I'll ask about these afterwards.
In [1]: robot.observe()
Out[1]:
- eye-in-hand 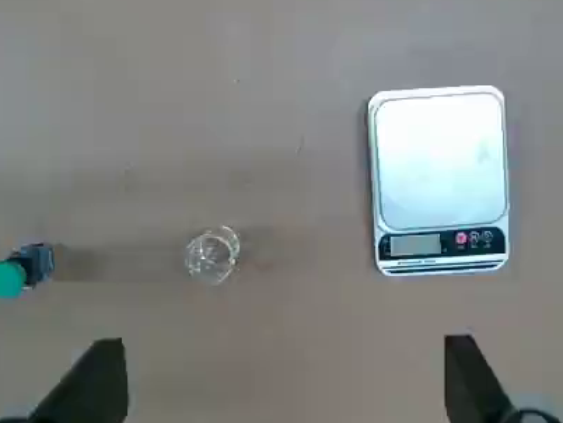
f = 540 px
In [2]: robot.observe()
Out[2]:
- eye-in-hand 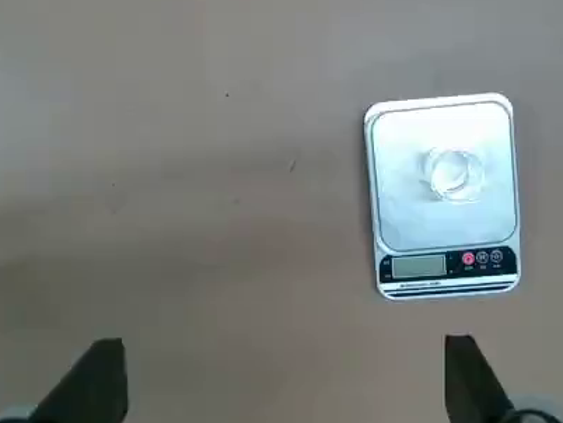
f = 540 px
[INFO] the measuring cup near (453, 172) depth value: 527 millimeters
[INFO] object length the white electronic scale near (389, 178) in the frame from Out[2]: 202 millimeters
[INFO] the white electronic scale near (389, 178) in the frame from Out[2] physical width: 144 millimeters
